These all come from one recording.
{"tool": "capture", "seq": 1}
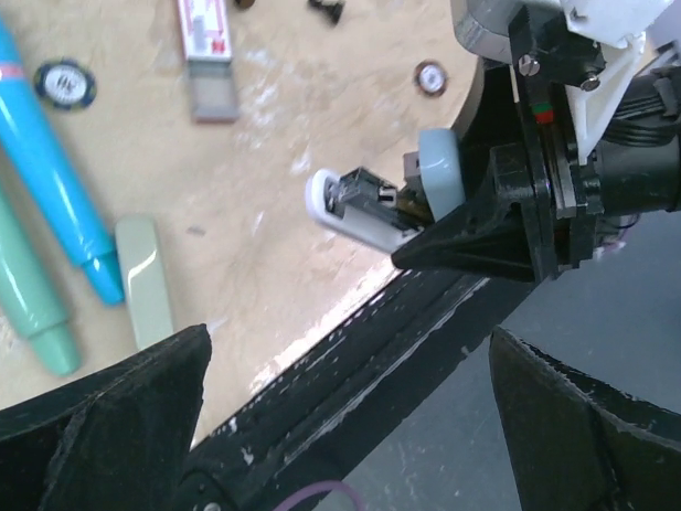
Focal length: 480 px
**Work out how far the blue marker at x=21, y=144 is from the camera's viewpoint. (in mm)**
333 millimetres

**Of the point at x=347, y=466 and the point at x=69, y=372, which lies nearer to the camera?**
the point at x=69, y=372

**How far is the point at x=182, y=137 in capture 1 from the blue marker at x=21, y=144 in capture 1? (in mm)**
112 millimetres

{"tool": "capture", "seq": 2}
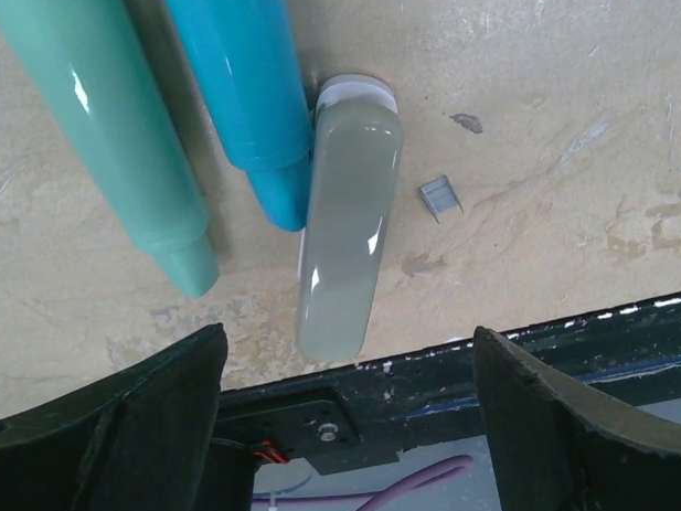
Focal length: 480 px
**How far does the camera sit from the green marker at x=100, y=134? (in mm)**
154 millimetres

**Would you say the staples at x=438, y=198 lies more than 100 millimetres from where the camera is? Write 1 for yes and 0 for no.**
1

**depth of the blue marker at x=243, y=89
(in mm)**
143 millimetres

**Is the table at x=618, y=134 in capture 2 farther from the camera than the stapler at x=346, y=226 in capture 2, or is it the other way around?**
the table

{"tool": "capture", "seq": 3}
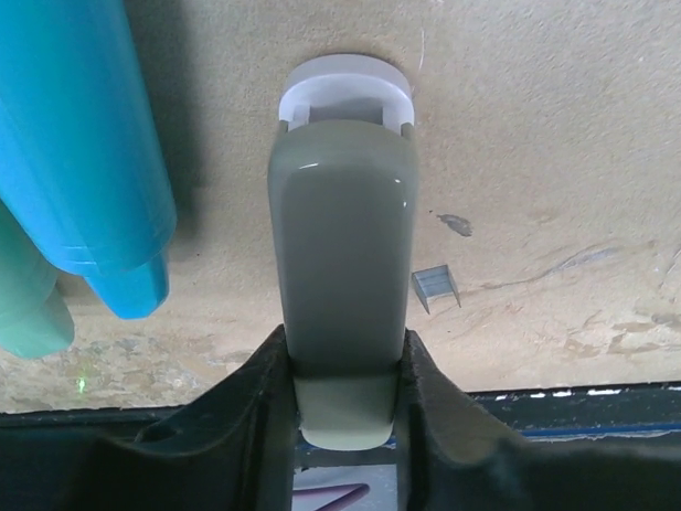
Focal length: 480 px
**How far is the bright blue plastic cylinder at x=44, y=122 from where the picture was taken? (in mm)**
80 millimetres

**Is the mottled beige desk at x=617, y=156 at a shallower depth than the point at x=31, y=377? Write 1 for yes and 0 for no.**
1

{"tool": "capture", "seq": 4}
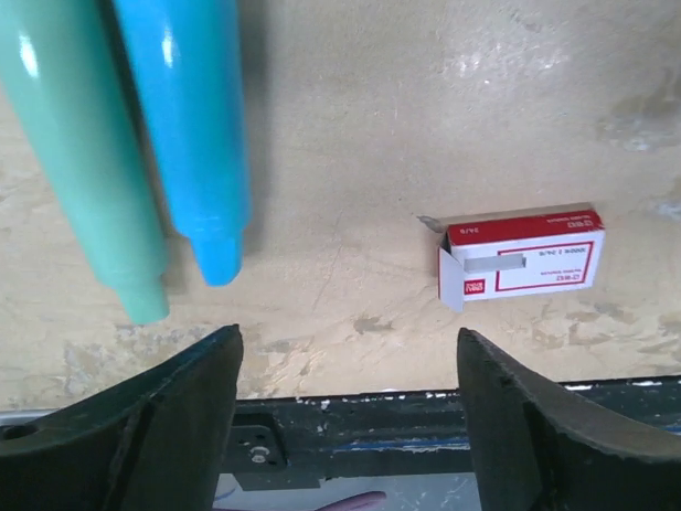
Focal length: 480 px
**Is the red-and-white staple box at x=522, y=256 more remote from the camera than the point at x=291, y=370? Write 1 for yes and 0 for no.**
0

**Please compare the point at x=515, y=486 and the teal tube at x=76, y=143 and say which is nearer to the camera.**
the point at x=515, y=486

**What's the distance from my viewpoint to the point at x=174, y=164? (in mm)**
167 millimetres

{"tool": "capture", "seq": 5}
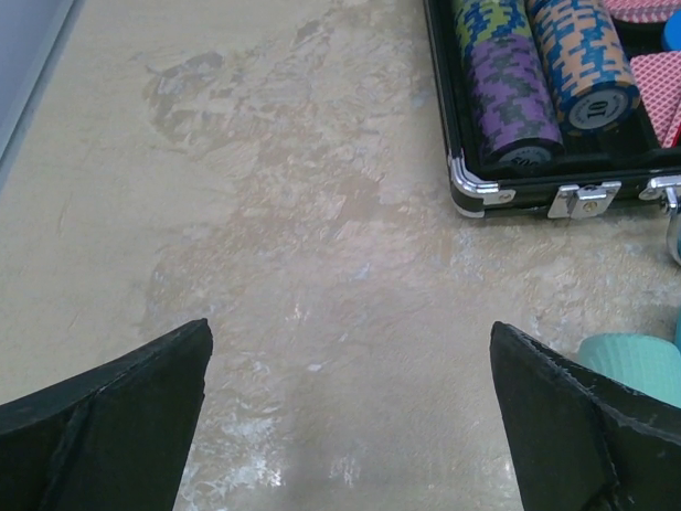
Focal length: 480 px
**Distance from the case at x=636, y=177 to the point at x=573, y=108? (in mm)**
50 millimetres

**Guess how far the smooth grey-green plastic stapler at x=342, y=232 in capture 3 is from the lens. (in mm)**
88 millimetres

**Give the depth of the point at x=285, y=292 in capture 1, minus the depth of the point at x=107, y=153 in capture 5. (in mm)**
127 millimetres

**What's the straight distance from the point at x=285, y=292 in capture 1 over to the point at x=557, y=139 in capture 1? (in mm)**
303 millimetres

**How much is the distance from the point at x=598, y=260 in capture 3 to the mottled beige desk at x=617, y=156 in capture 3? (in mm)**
49 millimetres

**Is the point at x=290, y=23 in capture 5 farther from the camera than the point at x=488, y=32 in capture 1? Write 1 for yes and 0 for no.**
1

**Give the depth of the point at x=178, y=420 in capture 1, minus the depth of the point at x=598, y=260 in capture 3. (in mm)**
-35 millimetres

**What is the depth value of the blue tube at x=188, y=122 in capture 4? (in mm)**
155 millimetres

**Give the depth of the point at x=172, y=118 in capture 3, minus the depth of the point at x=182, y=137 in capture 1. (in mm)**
-287 millimetres

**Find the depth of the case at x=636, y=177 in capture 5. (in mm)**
202 millimetres

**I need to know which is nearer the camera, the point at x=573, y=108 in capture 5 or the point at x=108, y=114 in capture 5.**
the point at x=573, y=108 in capture 5

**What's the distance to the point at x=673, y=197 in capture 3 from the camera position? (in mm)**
134 millimetres

